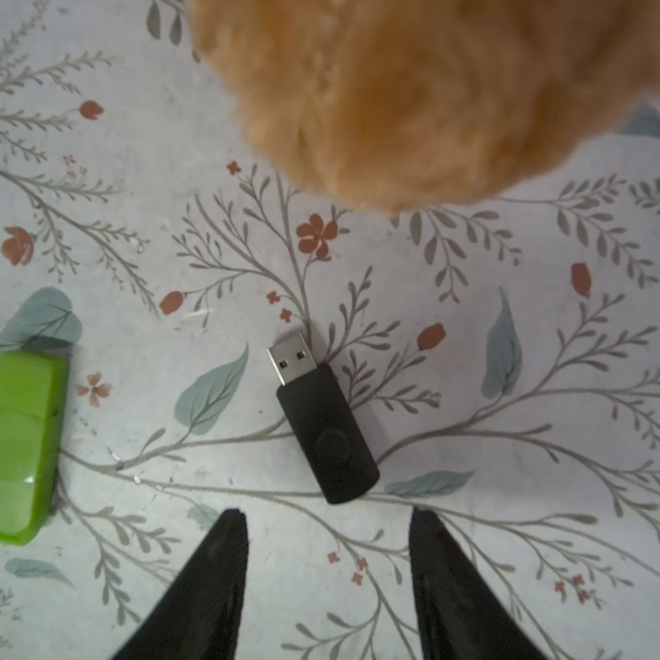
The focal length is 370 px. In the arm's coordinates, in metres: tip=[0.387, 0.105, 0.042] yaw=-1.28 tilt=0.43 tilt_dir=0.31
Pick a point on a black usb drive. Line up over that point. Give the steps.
Black usb drive: pixel (328, 432)
Where the gripper would land: (330, 493)
Error right in the picture: about -0.002 m
Error up in the picture: about 0.019 m
Picture right, in the arm's axes = (cos(yaw), sin(yaw)) = (cos(-1.28), sin(-1.28)) = (0.287, -0.958)
Picture up, in the arm's axes = (-sin(yaw), cos(yaw)) = (0.958, 0.287)
Move = error right * picture right + error up * picture up = -0.002 * (0.287, -0.958) + 0.019 * (0.958, 0.287) = (0.018, 0.007) m
Goal = tip + move = (0.387, 0.105) + (0.018, 0.007) = (0.405, 0.112) m
Length of the move = sqrt(0.018^2 + 0.007^2) = 0.019 m
Lined up already (within 0.02 m)? 0.019 < 0.02, so yes
